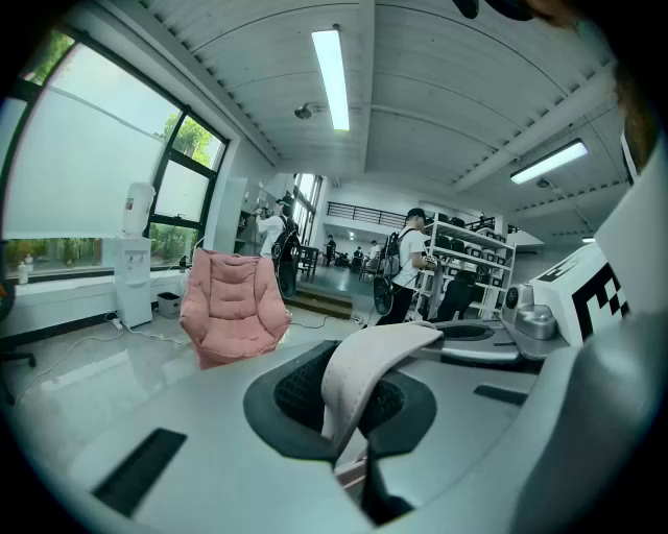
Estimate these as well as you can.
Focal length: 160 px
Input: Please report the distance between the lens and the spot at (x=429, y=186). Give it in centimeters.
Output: 276.2 cm
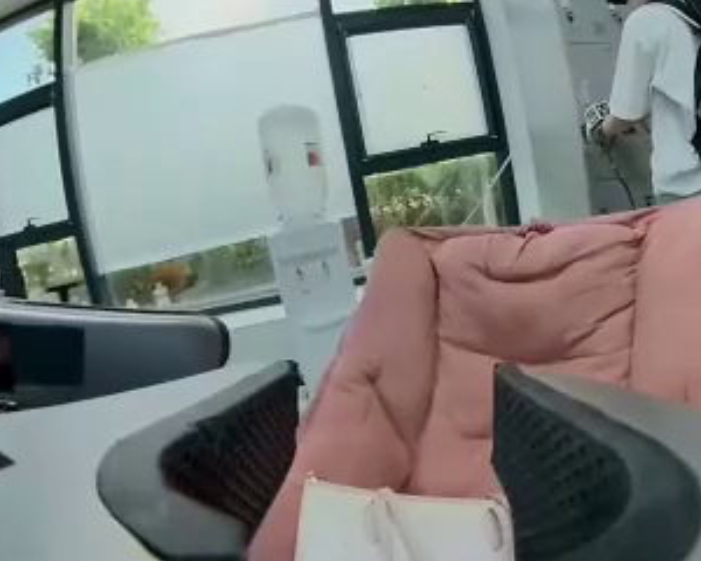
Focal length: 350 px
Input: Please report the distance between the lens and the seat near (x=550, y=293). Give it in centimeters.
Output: 52.6 cm
